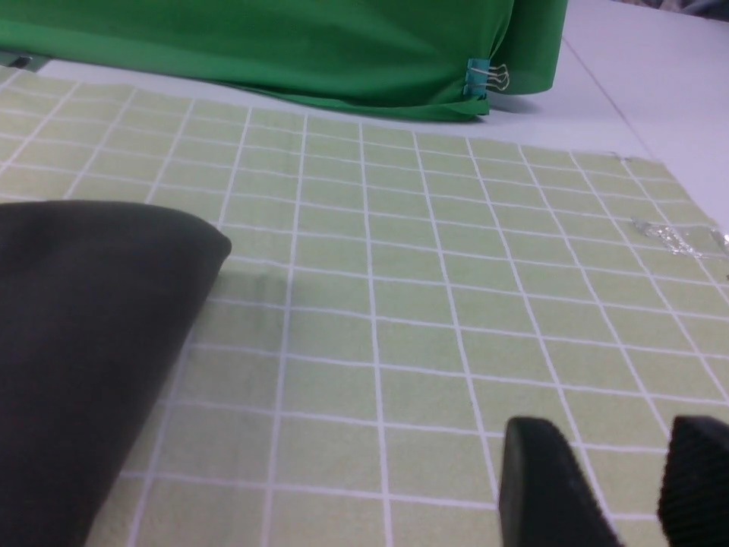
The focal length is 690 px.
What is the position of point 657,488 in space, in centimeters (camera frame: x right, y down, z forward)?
(13.8, 10.1, 32.3)

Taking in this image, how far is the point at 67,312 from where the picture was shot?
0.296 metres

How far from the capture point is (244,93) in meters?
0.642

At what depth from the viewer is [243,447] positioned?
30.4 cm

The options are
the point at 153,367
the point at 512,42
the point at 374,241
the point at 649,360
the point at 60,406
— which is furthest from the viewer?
the point at 512,42

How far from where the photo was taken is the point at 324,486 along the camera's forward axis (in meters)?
0.294

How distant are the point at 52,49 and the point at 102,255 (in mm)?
383

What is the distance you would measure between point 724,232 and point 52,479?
0.531 m

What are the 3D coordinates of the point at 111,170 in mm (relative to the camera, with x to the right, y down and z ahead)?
(-176, -71, 481)

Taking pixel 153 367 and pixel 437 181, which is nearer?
pixel 153 367

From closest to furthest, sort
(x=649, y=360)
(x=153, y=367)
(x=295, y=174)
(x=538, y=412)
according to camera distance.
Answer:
(x=153, y=367) < (x=538, y=412) < (x=649, y=360) < (x=295, y=174)

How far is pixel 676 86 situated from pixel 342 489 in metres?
0.815

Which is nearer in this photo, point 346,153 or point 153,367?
point 153,367

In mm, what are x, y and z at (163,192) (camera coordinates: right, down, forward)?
(-136, -55, 470)

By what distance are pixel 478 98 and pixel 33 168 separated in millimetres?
404

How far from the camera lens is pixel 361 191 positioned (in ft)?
1.708

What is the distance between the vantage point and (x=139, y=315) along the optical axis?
0.306 metres

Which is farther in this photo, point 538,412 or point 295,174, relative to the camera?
point 295,174

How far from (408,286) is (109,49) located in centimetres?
38.6

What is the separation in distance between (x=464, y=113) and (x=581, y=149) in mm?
118

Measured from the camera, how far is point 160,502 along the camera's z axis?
0.274 meters

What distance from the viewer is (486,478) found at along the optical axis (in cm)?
31.3

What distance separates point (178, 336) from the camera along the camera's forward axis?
34.5 centimetres
